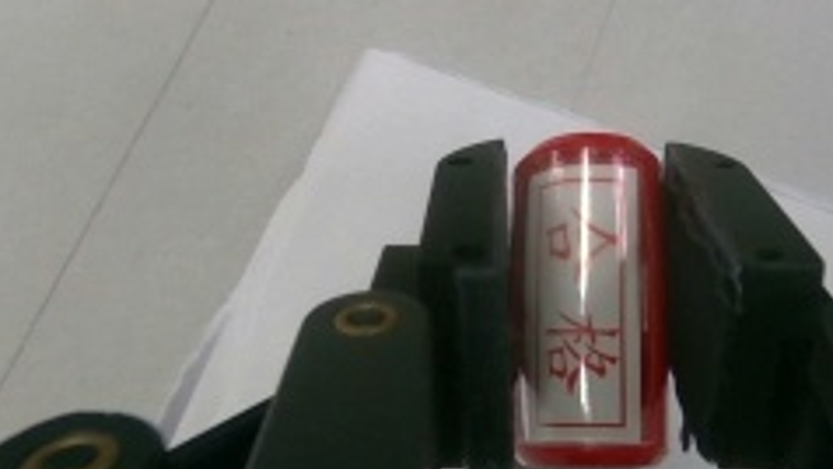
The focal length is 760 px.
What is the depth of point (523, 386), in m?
0.104
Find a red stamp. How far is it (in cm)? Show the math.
Pixel: (589, 295)
Edge pixels: (585, 134), (592, 466)
Apparent span = sqrt((592 - 585)^2 + (466 - 134)^2) = 332 px
True span: about 4.6 cm
Distance from the camera = focal length * true span / apparent span = 760 * 4.6 / 332 = 10.5 cm
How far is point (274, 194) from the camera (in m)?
0.171
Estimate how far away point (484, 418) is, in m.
0.090
